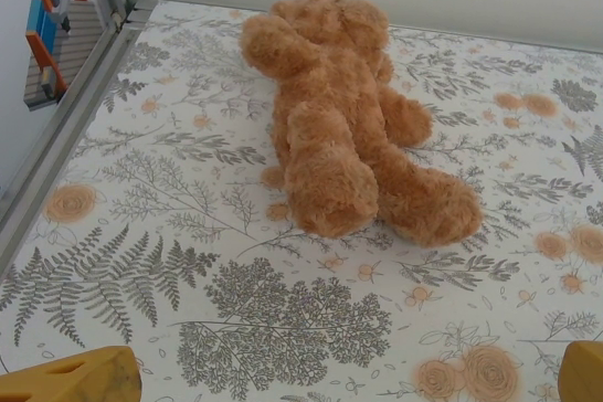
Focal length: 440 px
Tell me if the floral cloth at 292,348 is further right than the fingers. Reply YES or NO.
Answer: NO
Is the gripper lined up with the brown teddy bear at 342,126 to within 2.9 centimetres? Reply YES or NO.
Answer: YES
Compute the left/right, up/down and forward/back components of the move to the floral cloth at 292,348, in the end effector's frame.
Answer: 3.9 centimetres to the left, then 15.9 centimetres down, then 17.1 centimetres forward
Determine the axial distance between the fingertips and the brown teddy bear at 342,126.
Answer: 26.1 centimetres
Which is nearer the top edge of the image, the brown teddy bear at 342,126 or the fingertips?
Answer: the brown teddy bear at 342,126
